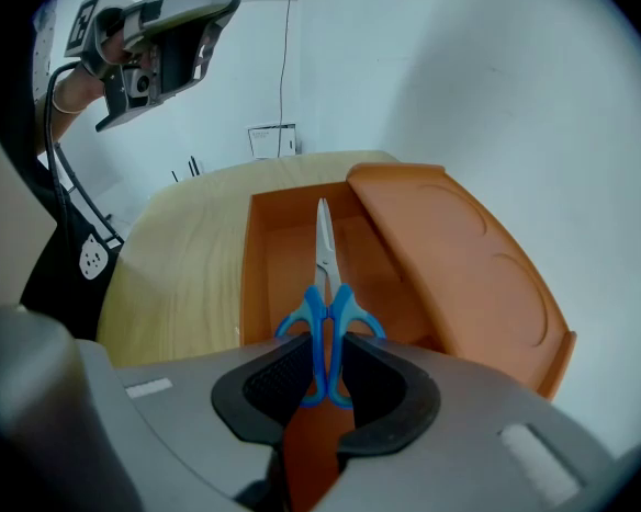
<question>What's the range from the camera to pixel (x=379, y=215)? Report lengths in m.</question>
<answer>0.140 m, roughly.</answer>
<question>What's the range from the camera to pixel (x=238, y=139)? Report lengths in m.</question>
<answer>0.830 m, roughly.</answer>
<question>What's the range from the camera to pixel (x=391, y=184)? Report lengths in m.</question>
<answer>0.167 m, roughly.</answer>
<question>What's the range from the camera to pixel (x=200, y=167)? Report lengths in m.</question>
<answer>0.891 m, roughly.</answer>
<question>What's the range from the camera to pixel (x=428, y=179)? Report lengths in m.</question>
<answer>0.176 m, roughly.</answer>
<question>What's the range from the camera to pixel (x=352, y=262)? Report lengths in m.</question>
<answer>0.177 m, roughly.</answer>
